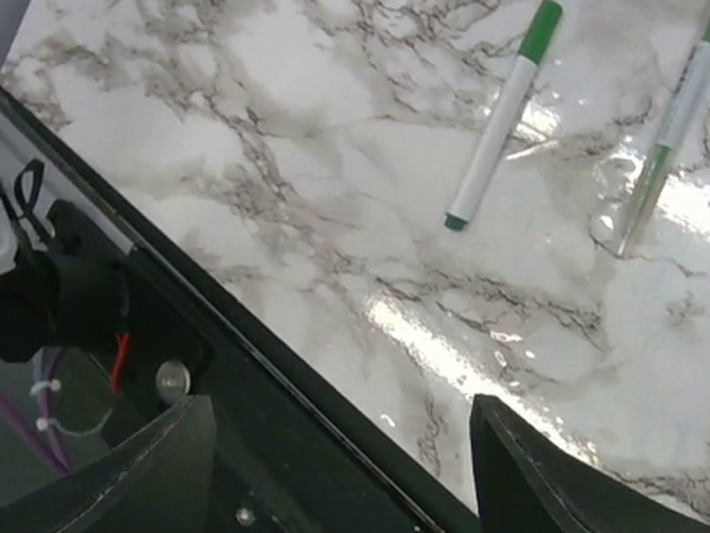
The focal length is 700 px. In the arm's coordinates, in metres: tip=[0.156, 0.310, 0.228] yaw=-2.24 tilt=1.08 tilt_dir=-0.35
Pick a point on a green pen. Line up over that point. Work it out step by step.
Green pen: pixel (505, 114)
Going straight down, the gripper lands at: (582, 406)
Offset right in the picture: about -0.029 m
Offset up in the picture: about 0.148 m
Picture right, in the arm's axes = (cos(yaw), sin(yaw)) = (cos(-2.24), sin(-2.24)) = (-0.620, -0.784)
Picture up, in the arm's axes = (-sin(yaw), cos(yaw)) = (0.784, -0.620)
Move = offset right * picture right + offset up * picture up = -0.029 * (-0.620, -0.784) + 0.148 * (0.784, -0.620) = (0.134, -0.069) m
New position = tip + move = (0.156, 0.310) + (0.134, -0.069) = (0.290, 0.241) m
Length of the move = sqrt(0.134^2 + (-0.069)^2) = 0.151 m
Lined up already (within 0.02 m)? 0.151 >= 0.02, so no
